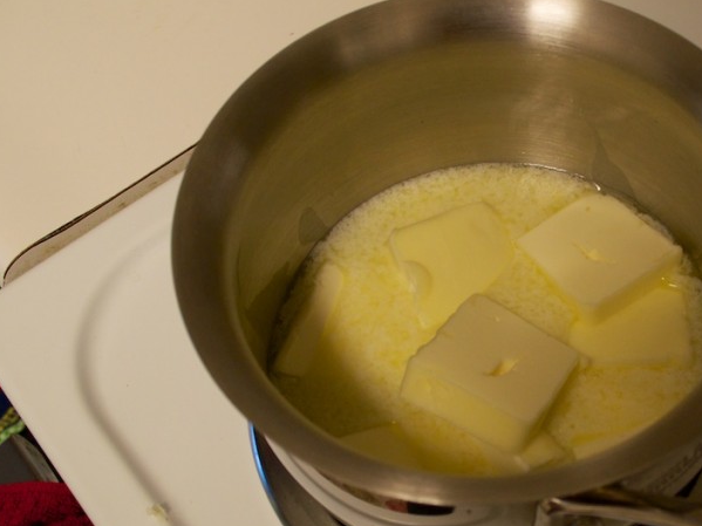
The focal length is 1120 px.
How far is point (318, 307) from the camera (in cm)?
42.3
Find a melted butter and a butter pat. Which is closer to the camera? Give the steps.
Melted butter: at (522, 291), depth: about 42.5 cm
Butter pat: at (490, 374), depth: about 36.9 cm
Depths: 36.9 < 42.5
Answer: butter pat
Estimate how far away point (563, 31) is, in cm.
38.0
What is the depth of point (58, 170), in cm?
46.1
